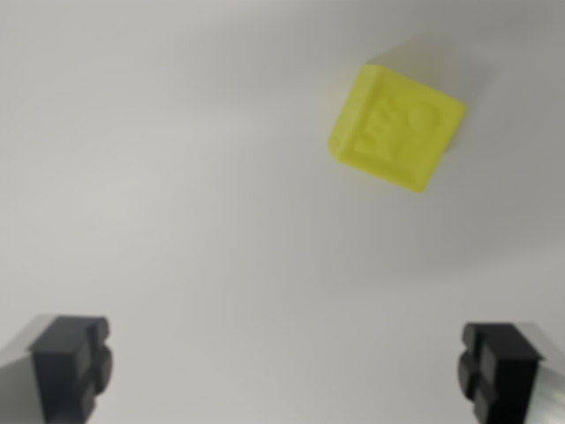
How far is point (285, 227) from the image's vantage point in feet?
1.031

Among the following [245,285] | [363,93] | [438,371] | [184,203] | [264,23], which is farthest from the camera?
[438,371]

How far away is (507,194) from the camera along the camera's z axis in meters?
0.309

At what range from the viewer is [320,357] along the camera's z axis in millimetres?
349

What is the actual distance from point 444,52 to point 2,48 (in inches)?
10.71

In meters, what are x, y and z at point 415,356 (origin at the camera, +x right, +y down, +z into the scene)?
(0.098, 0.111, 0.350)

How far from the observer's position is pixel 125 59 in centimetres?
27.8

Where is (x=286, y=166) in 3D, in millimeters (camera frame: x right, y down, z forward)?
(-2, -32, 301)

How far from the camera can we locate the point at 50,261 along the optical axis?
1.049 ft

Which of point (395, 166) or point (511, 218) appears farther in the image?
point (511, 218)

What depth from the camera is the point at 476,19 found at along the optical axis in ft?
0.895

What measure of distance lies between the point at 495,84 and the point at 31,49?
0.949 feet

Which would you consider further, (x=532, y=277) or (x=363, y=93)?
(x=532, y=277)

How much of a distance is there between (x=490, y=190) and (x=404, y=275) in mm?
83

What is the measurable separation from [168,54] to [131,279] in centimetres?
15.9

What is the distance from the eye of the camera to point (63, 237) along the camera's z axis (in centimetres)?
31.4

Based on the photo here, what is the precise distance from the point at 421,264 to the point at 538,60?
152 millimetres

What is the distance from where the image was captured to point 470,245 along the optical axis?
12.64 inches

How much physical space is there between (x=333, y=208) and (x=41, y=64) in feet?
0.677

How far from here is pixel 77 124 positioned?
0.952 ft

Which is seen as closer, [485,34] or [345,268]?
[485,34]

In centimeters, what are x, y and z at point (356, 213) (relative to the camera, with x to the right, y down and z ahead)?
(4.7, 0.0, 31.2)

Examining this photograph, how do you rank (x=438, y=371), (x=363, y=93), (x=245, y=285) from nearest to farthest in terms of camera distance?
(x=363, y=93) < (x=245, y=285) < (x=438, y=371)
